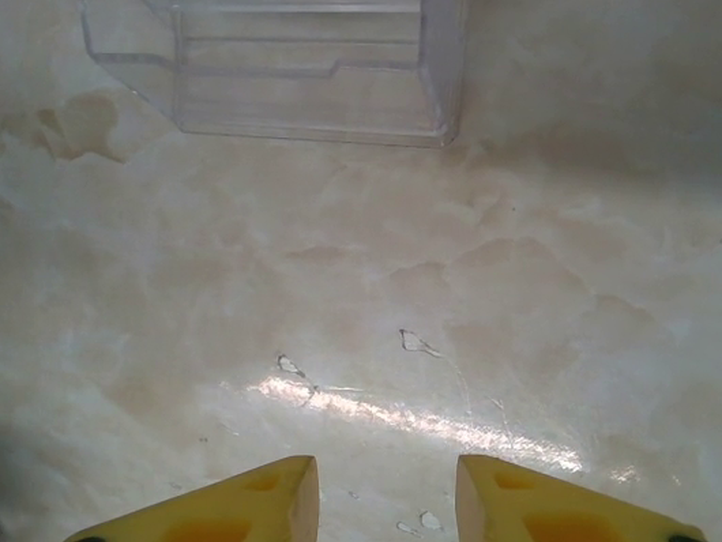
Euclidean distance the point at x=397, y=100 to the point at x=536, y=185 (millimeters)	55
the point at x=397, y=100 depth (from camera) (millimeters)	182
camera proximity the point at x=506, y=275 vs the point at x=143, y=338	point at x=506, y=275
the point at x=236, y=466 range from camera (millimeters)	229
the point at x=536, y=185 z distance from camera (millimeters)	173
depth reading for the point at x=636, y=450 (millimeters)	177
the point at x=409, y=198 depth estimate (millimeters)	187
